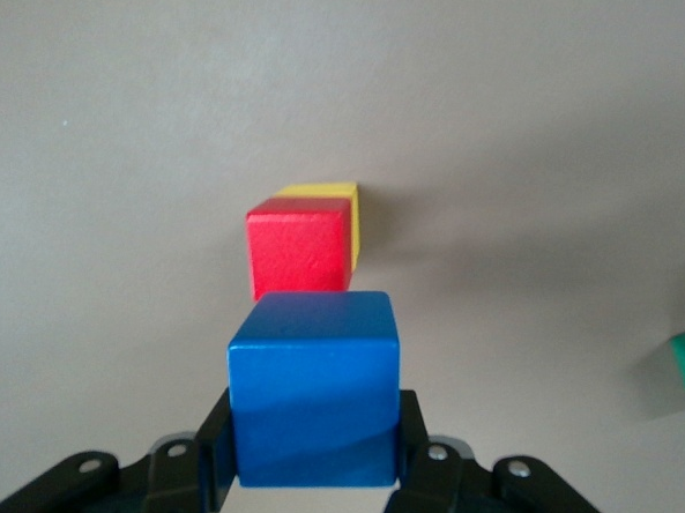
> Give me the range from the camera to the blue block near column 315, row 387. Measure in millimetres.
132 millimetres
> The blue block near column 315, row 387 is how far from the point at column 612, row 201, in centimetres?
26.1 centimetres
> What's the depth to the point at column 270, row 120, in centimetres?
30.4 centimetres
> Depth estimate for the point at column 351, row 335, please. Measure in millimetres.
134 millimetres
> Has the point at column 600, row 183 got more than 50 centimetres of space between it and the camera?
No
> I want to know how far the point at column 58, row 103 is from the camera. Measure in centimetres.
31.7 centimetres
